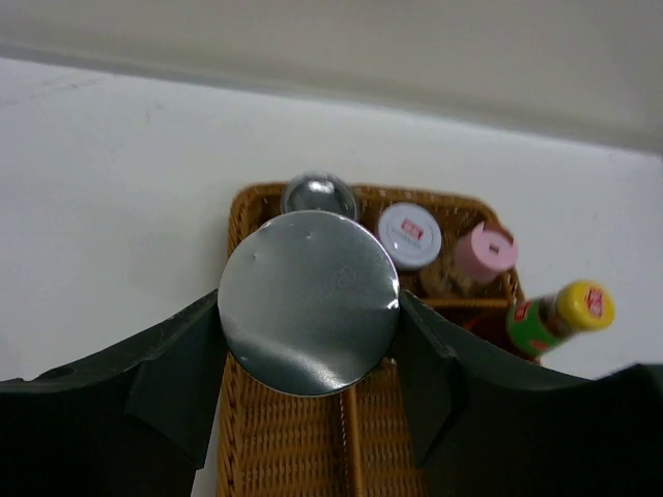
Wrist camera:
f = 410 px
how far away is the spot at pixel <198, 113> from the spot at pixel <201, 118>
Give it in millimeters.
9 mm.
Find the distance between the spot at pixel <194, 108> and the camera.
A) 970 mm B) 506 mm
B) 506 mm
Report the depth value at the spot at pixel <113, 146>.
A) 457 mm B) 1744 mm C) 1116 mm D) 714 mm
A) 457 mm
So how far away from us is the spot at pixel <180, 462> in this picture?
A) 143 mm B) 96 mm
B) 96 mm
Work out which of the spot at pixel <163, 303> and the spot at pixel <198, 113> is closer to the camera.
A) the spot at pixel <163, 303> B) the spot at pixel <198, 113>
A) the spot at pixel <163, 303>
Give me the range from the camera to the spot at pixel <201, 118>.
A) 110 mm B) 501 mm C) 235 mm D) 51 mm
B) 501 mm
So how far away from us is the spot at pixel <455, 72> in this picture?
A) 559 mm B) 307 mm
A) 559 mm
